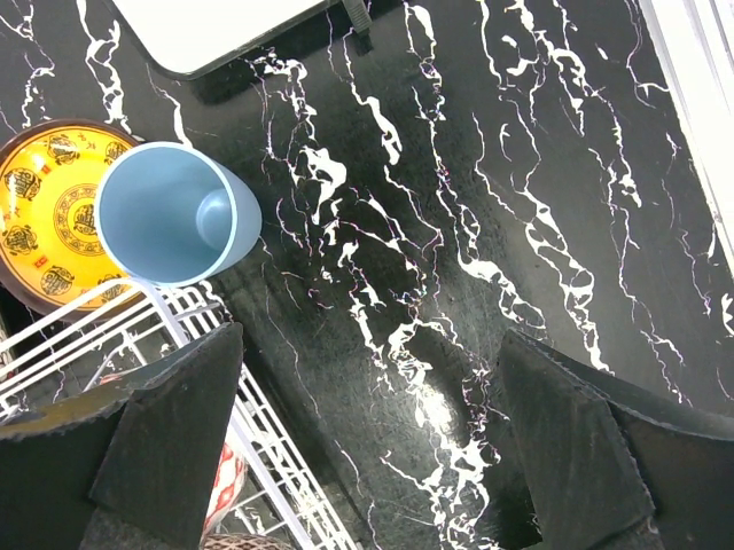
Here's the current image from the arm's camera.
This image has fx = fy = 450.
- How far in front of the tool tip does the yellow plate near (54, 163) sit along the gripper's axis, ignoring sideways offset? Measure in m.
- ~0.204 meters
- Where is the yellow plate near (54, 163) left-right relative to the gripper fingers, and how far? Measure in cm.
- 23.7 centimeters left
